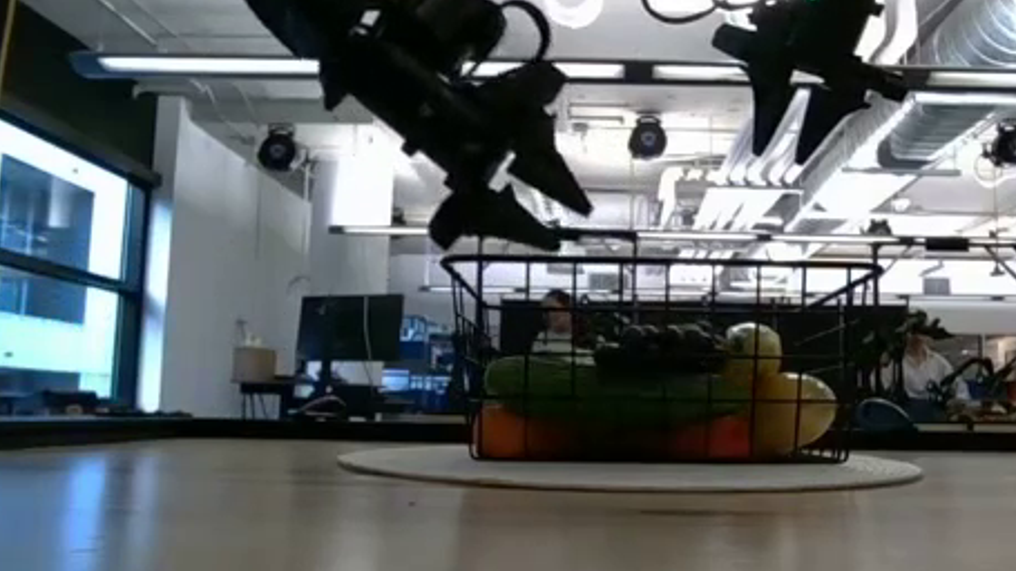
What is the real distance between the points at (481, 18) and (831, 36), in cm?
28.6
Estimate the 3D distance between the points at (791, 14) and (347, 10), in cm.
36.2
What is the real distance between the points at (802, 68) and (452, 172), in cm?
31.3
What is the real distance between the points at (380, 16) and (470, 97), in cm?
8.6
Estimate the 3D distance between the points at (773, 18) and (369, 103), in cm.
35.5
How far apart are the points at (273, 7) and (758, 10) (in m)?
0.397
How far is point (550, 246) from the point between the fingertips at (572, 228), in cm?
2.7
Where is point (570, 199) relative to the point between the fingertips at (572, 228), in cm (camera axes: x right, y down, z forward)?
0.0, -1.7, -3.3
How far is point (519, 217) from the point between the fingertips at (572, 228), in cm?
5.0
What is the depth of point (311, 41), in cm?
53.4
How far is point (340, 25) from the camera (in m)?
0.524
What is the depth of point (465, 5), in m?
0.578
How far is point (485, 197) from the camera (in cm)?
61.4
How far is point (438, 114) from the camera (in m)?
0.549
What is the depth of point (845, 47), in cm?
60.3
